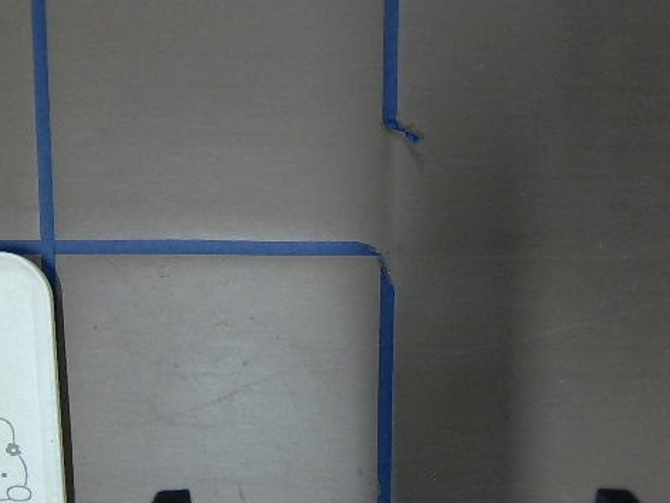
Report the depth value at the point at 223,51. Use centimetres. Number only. 45.6
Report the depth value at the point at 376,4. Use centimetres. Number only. 44.9
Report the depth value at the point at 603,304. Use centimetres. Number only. 46.1
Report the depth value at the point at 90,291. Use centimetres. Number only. 47.4
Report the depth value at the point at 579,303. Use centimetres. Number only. 46.2
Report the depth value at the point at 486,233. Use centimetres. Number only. 46.0
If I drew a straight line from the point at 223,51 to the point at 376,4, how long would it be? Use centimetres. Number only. 10.9
